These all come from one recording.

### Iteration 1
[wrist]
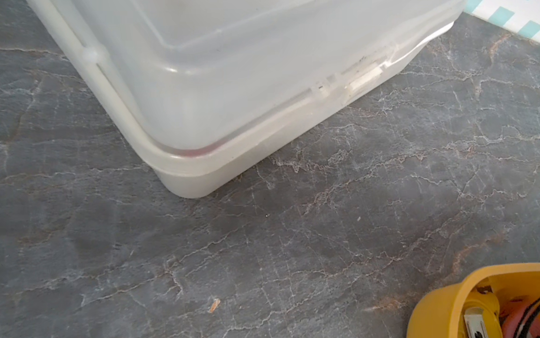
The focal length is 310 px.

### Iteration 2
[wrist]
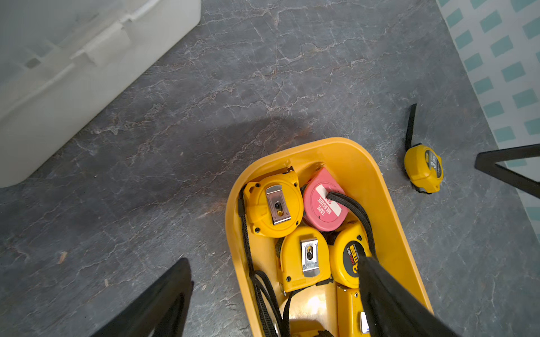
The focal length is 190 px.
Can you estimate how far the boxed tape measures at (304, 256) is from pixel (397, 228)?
approx 9.8 cm
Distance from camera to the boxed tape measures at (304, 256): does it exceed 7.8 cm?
yes
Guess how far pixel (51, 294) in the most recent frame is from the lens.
It's 14.8 cm away.
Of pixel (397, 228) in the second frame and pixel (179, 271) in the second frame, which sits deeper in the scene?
pixel (397, 228) in the second frame
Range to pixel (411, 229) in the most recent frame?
It's roughly 28.1 cm from the lens.
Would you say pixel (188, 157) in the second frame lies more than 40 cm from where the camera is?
no
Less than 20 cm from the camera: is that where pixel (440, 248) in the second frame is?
no
